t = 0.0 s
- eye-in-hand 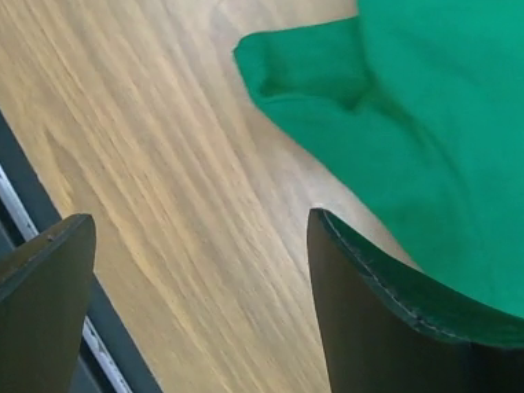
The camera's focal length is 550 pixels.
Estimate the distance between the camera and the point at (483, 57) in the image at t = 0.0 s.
The point at (483, 57) in the image at t = 0.0 s is at a depth of 182 millimetres.
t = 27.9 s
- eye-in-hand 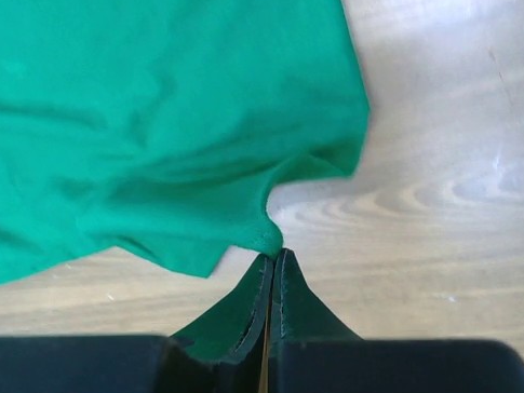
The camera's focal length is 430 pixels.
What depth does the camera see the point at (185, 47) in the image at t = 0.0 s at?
Looking through the camera, the point at (185, 47) in the image at t = 0.0 s is about 208 millimetres away.
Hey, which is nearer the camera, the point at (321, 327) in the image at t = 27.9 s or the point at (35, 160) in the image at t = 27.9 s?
Checking the point at (321, 327) in the image at t = 27.9 s against the point at (35, 160) in the image at t = 27.9 s, the one with less depth is the point at (321, 327) in the image at t = 27.9 s.
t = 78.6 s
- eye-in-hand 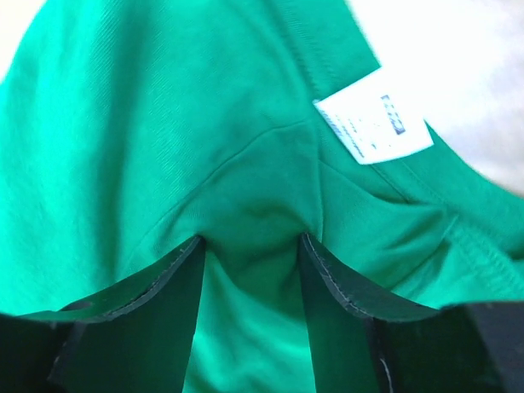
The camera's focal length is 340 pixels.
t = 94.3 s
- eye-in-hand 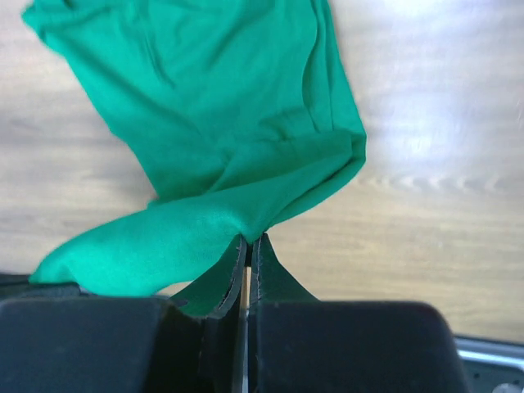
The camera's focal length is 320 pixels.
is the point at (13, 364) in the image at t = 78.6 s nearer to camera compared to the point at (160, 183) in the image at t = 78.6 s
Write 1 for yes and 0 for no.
1
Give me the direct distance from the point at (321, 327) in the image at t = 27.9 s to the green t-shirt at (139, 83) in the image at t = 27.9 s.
In the real scene, the point at (321, 327) in the image at t = 27.9 s and the green t-shirt at (139, 83) in the image at t = 27.9 s are separated by 204 millimetres, point to point.
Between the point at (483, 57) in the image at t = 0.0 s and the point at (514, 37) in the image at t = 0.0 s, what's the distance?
As the crow flies, the point at (483, 57) in the image at t = 0.0 s to the point at (514, 37) in the image at t = 0.0 s is 11 millimetres.
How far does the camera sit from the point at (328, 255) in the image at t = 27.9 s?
The point at (328, 255) in the image at t = 27.9 s has a depth from the camera of 252 millimetres.
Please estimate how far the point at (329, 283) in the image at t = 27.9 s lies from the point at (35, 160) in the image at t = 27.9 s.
The real-world distance between the point at (329, 283) in the image at t = 27.9 s and the point at (35, 160) in the image at t = 27.9 s is approximately 200 millimetres.
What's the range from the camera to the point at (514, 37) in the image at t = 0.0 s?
The distance between the lens and the point at (514, 37) in the image at t = 0.0 s is 178 millimetres.
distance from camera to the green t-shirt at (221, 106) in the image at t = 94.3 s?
From the lens, the green t-shirt at (221, 106) in the image at t = 94.3 s is about 288 millimetres away.
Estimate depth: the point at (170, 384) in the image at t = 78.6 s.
The depth of the point at (170, 384) in the image at t = 78.6 s is 94 millimetres.
